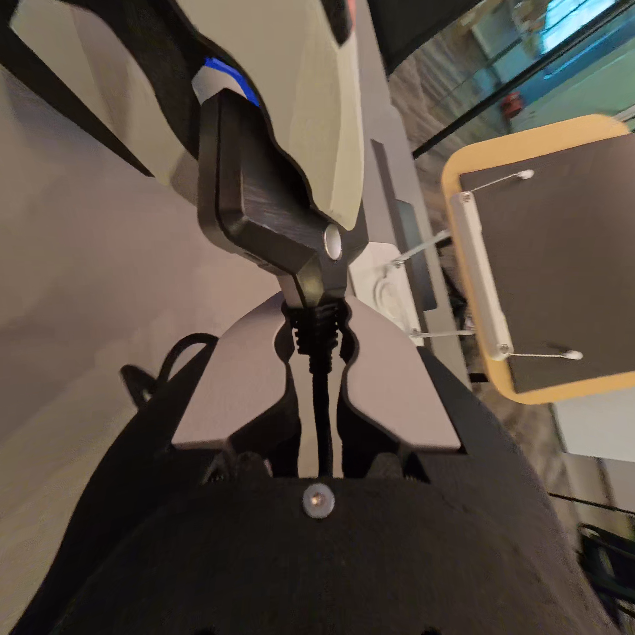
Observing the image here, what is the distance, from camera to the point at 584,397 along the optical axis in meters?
3.463

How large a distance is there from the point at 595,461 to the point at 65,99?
6.447 metres

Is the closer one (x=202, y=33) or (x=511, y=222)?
(x=202, y=33)

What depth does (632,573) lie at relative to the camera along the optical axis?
5.652ft

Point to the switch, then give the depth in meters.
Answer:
(261, 199), 0.074 meters

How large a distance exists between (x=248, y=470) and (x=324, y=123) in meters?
0.086

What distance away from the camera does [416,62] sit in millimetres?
2937

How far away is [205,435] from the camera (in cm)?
6.4

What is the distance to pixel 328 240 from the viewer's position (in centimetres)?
10.1

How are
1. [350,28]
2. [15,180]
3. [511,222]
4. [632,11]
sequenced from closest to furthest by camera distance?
[350,28] → [15,180] → [511,222] → [632,11]

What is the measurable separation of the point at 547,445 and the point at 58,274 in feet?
15.433

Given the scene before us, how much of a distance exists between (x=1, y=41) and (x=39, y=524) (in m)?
0.254

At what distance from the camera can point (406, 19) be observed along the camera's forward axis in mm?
896

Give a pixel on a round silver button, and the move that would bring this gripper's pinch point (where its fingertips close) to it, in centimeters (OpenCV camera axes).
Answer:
[332, 244], offset (0.6, -1.8, -4.1)

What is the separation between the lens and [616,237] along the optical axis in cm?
32.8

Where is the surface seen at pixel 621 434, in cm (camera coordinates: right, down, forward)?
(373.3, 142.9, 326.6)

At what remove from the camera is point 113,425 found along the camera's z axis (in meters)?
0.209

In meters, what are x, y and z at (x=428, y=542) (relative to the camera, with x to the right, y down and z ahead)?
(0.018, 0.037, 0.044)

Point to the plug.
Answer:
[317,302]

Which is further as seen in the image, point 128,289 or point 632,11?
point 632,11
